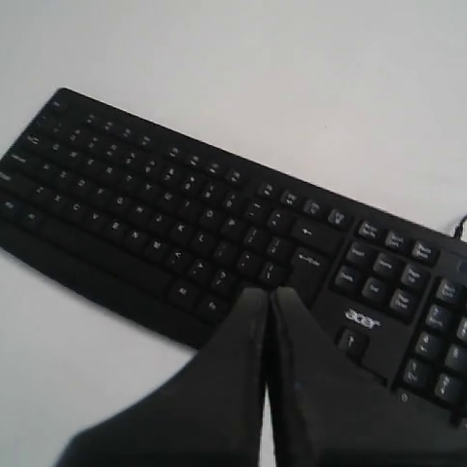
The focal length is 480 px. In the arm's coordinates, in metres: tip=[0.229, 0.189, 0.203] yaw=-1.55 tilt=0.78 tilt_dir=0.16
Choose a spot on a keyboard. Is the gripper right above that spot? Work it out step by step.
Keyboard: pixel (144, 218)
Going straight down, the gripper lands at: (301, 398)
Offset right in the image: about -0.116 m
Offset up in the image: about 0.126 m
Image right, in the arm's axes = (cos(yaw), sin(yaw)) = (cos(-1.55), sin(-1.55)) = (0.021, -1.000)
Image up, in the arm's axes = (-sin(yaw), cos(yaw)) = (1.000, 0.021)
Move = offset right * image right + offset up * image up = -0.116 * (0.021, -1.000) + 0.126 * (1.000, 0.021) = (0.124, 0.119) m
New position = tip + move = (0.229, 0.189) + (0.124, 0.119) = (0.353, 0.308) m
Distance to move = sqrt(0.124^2 + 0.119^2) = 0.172 m
Lined up (within 0.02 m)? 0.172 >= 0.02, so no
